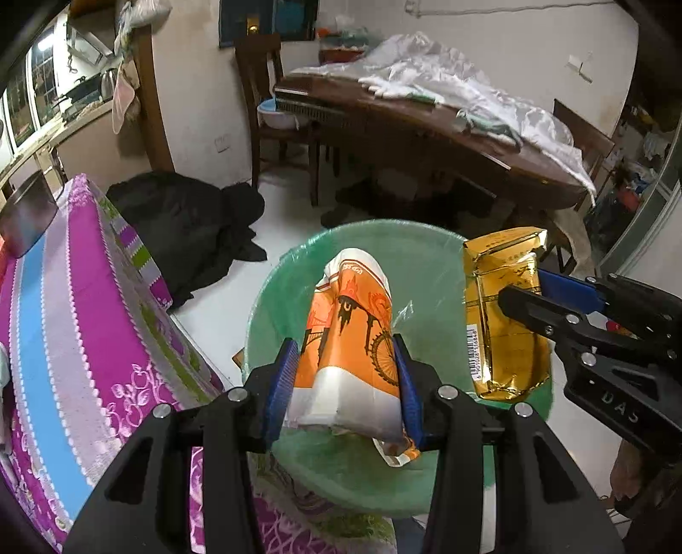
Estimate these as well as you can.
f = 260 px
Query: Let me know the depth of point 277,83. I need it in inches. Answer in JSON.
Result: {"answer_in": 22.7}
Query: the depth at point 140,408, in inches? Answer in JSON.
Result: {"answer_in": 4.6}
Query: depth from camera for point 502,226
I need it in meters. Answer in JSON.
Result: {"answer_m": 1.411}
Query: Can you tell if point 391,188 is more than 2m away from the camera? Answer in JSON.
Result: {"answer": false}
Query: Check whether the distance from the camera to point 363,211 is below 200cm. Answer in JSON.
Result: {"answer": true}
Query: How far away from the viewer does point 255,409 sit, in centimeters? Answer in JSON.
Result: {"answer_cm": 7.2}
